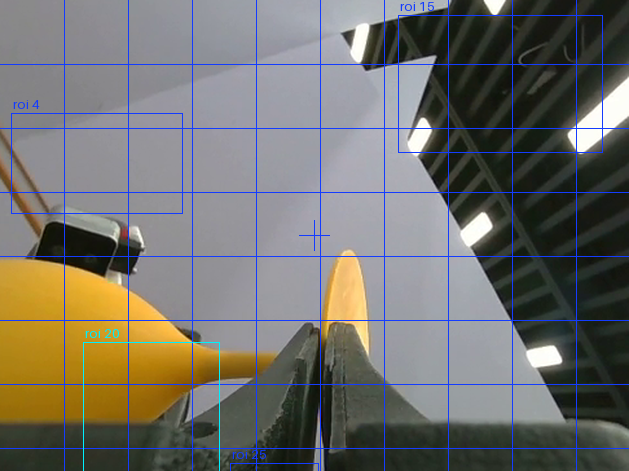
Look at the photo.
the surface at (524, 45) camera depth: 2.33 meters
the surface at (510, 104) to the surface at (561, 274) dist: 0.94 meters
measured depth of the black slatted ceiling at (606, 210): 2.25 meters
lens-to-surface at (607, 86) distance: 1.97 meters
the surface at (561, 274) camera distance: 2.63 meters
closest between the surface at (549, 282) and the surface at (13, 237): The surface at (13, 237)
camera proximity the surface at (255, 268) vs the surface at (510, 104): The surface at (255, 268)
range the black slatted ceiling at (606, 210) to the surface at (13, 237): 2.29 meters
